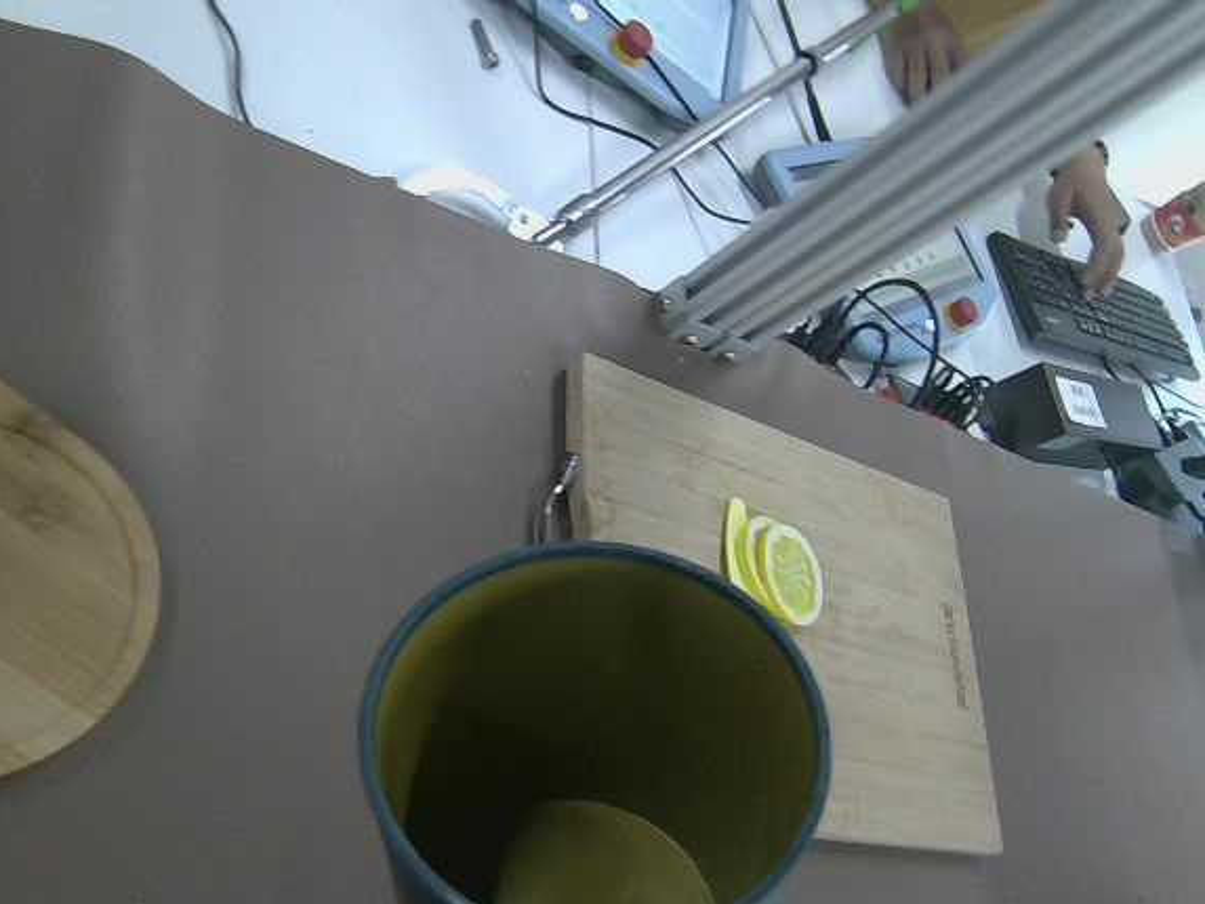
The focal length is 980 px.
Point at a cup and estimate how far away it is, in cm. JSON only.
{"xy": [562, 877], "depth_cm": 19.4}
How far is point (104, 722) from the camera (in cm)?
35.1
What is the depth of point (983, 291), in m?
1.039
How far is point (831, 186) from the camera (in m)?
0.501
